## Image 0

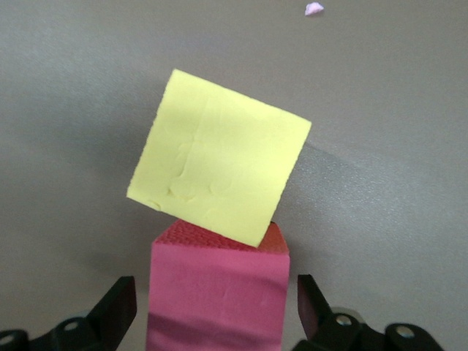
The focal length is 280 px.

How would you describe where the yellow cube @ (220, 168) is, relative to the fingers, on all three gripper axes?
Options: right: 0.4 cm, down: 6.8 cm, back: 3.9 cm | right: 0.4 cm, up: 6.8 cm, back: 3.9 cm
right: 0.4 cm, up: 6.8 cm, back: 3.9 cm

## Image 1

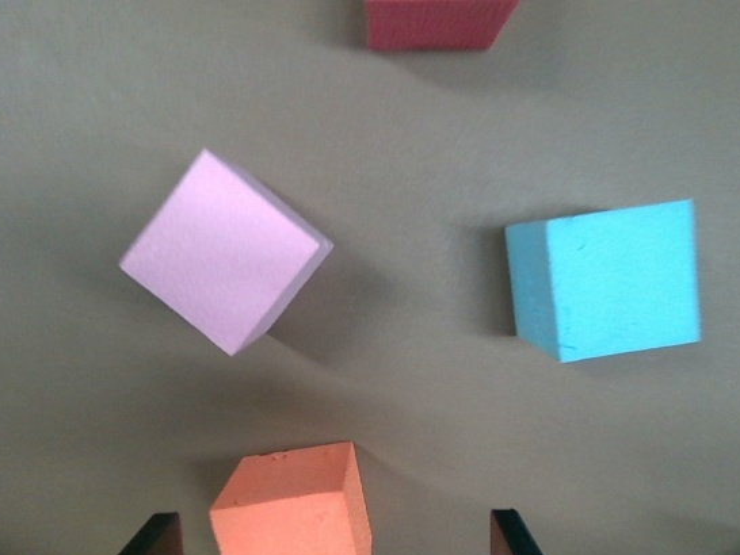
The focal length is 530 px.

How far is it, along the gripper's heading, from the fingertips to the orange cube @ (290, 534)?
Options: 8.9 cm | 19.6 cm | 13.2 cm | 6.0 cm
6.0 cm

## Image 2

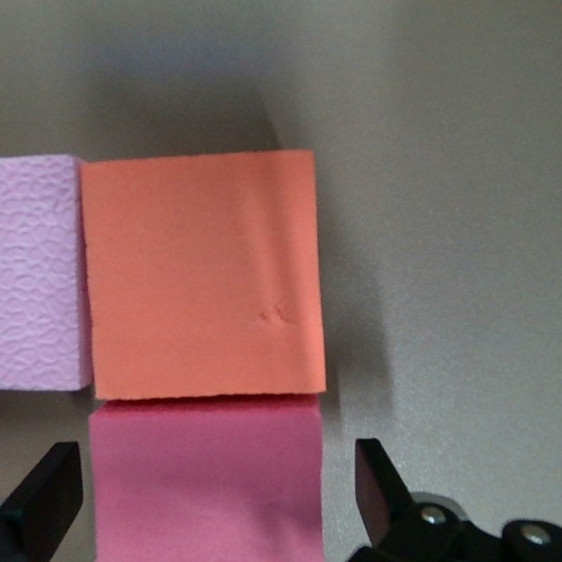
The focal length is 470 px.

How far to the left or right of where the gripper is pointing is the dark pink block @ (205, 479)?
Left: 0.1 cm.

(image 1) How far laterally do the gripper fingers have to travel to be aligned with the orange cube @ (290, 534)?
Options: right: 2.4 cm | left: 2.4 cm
left: 2.4 cm

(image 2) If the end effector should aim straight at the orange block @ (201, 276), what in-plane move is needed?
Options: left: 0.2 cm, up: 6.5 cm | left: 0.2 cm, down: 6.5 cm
left: 0.2 cm, up: 6.5 cm

